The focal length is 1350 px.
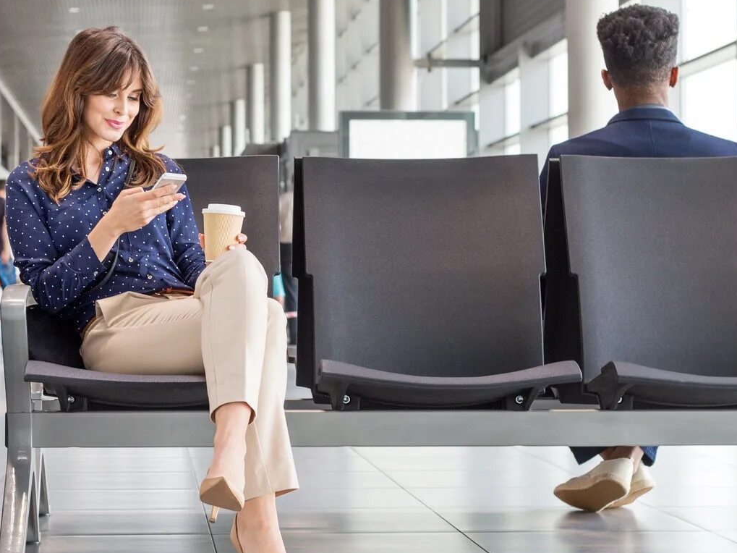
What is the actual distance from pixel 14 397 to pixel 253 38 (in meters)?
24.6

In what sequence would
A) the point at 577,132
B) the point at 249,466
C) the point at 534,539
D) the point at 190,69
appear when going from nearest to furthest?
the point at 249,466, the point at 534,539, the point at 577,132, the point at 190,69

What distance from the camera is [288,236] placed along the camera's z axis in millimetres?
7252

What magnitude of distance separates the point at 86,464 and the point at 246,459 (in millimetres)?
2079

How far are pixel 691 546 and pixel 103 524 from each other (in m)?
1.30

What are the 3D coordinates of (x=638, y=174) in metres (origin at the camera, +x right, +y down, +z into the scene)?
(0.59, -0.22, 3.01)

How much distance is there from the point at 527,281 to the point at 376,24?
1899 cm

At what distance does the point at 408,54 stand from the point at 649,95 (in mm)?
12926

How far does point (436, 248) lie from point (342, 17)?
2156 centimetres

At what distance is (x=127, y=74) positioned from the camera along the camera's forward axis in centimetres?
271

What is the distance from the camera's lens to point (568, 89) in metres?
10.6

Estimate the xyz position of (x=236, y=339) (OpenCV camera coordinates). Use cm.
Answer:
(-23, 11, 236)

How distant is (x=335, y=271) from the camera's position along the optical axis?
2.97 m

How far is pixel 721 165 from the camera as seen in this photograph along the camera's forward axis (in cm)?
302

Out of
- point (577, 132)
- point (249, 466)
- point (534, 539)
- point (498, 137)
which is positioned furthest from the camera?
point (498, 137)

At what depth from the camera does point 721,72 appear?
1058 cm

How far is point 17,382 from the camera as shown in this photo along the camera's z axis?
248cm

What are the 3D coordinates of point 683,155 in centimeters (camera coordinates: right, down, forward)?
(76, -29, 330)

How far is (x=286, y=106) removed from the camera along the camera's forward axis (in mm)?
24634

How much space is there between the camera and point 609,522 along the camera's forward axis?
10.4 feet

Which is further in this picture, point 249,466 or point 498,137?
point 498,137

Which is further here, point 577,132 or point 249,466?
point 577,132

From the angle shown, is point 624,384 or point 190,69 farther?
point 190,69
